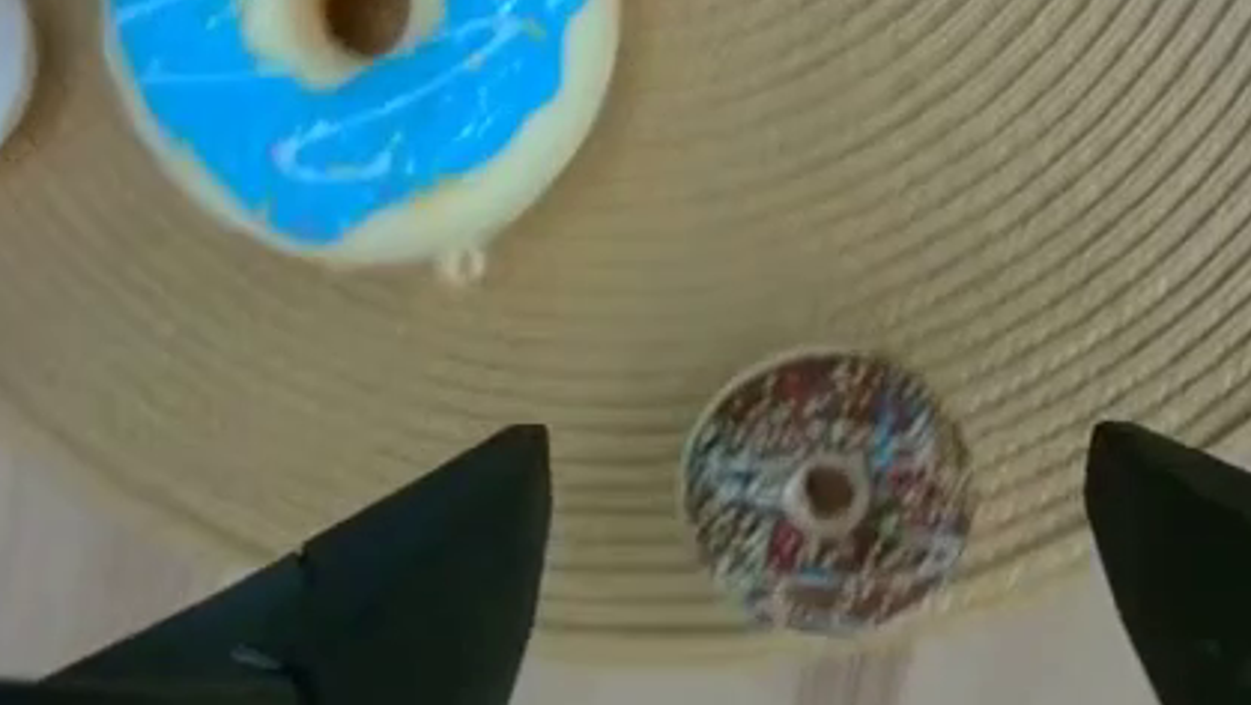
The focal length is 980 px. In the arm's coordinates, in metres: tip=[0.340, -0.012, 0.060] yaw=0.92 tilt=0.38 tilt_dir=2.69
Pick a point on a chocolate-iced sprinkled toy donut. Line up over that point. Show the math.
Chocolate-iced sprinkled toy donut: pixel (825, 461)
Where the gripper would land: (841, 433)
Gap right in the image ≈ -0.003 m
Gap up in the image ≈ -0.005 m
Image right, in the arm's axes = (cos(yaw), sin(yaw)) = (cos(0.92), sin(0.92)) = (0.606, 0.796)
Image up, in the arm's axes = (-sin(yaw), cos(yaw)) = (-0.796, 0.606)
Move = gap right × image right + gap up × image up = -0.003 × (0.606, 0.796) + (-0.005) × (-0.796, 0.606) = (0.002, -0.005) m
Goal = tip + move = (0.340, -0.012) + (0.002, -0.005) = (0.342, -0.017) m
Distance to move = √(0.002² + (-0.005)²) = 0.005 m
Already lined up (within 0.02 m)? 0.005 < 0.02, so yes
